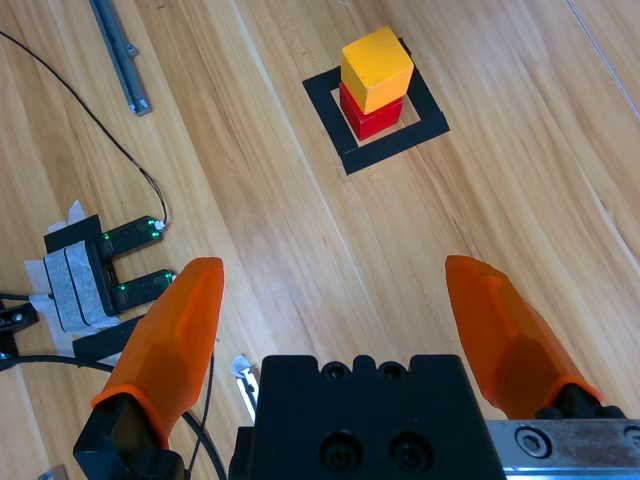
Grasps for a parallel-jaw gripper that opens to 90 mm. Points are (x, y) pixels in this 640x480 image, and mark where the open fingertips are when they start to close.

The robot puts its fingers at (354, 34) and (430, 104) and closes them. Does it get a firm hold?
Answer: Yes

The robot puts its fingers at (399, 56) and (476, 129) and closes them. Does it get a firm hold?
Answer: No

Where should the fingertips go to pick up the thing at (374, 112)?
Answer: [[325, 107], [423, 56]]

